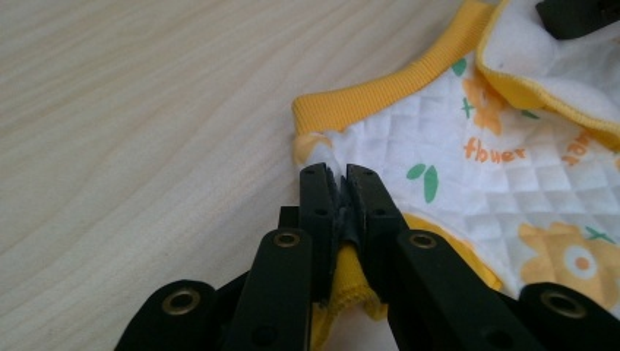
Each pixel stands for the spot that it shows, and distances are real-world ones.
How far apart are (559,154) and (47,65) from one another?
22.5 cm

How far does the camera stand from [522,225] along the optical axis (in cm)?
9.6

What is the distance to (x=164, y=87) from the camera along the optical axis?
15.3 cm

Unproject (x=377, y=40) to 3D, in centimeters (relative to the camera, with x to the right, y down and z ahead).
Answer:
(3.8, -7.5, 17.5)

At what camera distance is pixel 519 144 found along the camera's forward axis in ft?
0.402

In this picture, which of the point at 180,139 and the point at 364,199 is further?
the point at 180,139

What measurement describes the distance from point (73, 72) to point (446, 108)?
171 mm

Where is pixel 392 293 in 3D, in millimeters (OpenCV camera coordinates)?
(19, 27, 73)

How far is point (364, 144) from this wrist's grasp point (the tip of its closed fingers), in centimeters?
2.2

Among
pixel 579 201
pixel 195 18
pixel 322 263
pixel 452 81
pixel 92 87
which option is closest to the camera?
pixel 322 263

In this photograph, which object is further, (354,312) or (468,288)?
(354,312)

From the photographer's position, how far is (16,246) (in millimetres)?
121

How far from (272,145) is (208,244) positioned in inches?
2.03

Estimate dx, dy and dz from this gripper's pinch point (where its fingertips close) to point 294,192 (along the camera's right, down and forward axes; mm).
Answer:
(-16, 0, 25)

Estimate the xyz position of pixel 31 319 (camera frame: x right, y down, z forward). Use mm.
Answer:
(-100, 51, 113)

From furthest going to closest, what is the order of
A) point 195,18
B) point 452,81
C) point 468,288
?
point 195,18 > point 452,81 > point 468,288

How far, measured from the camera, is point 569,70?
0.135 m

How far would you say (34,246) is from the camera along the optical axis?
0.399 ft

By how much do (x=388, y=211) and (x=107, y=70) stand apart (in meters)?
0.152

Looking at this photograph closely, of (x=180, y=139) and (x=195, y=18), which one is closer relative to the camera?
(x=180, y=139)

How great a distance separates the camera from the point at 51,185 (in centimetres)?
13.1

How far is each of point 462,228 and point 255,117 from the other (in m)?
0.101

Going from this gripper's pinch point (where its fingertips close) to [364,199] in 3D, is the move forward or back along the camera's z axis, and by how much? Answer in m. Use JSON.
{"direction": "back", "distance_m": 0.031}

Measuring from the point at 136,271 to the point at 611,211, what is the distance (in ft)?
0.537

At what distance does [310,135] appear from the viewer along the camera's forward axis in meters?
0.114

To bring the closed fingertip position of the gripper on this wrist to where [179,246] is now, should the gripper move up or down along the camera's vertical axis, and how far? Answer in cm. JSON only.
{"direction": "down", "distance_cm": 2.1}

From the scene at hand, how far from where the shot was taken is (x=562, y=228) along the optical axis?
0.094 m
